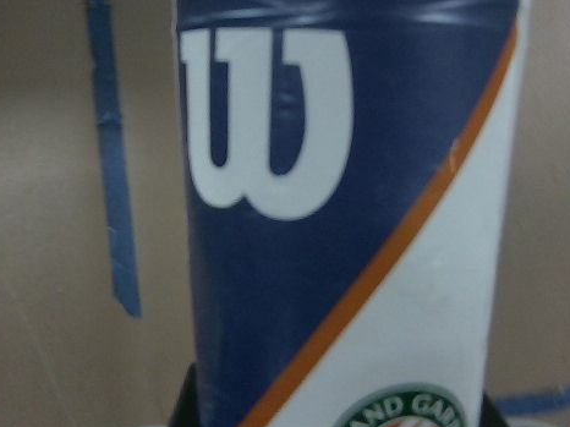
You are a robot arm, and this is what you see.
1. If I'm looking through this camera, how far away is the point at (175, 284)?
Close to 0.224 m.
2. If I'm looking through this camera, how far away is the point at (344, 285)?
Close to 0.105 m.
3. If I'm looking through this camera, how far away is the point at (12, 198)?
Close to 0.214 m.
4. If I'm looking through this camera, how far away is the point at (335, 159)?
Close to 0.099 m.
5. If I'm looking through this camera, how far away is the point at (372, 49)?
Close to 0.098 m.
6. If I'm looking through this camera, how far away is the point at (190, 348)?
Close to 0.225 m.
